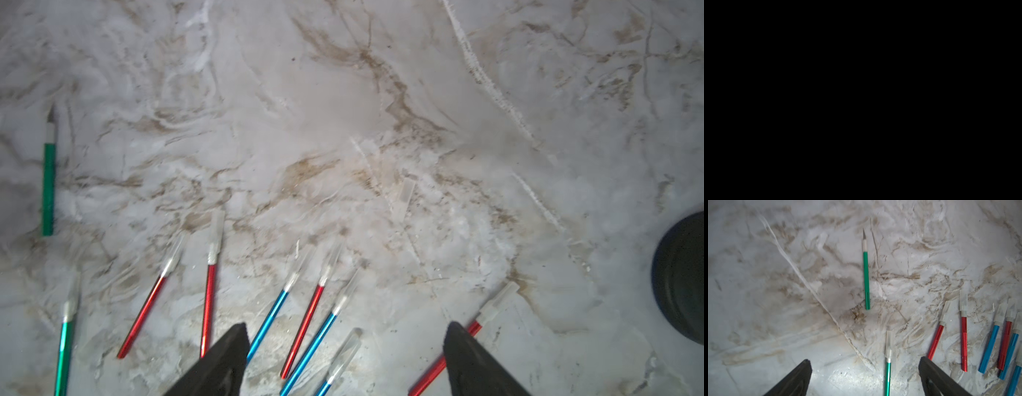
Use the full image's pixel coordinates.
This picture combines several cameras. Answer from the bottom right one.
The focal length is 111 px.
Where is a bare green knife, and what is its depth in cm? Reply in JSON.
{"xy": [865, 276], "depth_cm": 18.8}
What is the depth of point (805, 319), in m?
0.172
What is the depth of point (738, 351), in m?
0.155
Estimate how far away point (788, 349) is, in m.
0.165
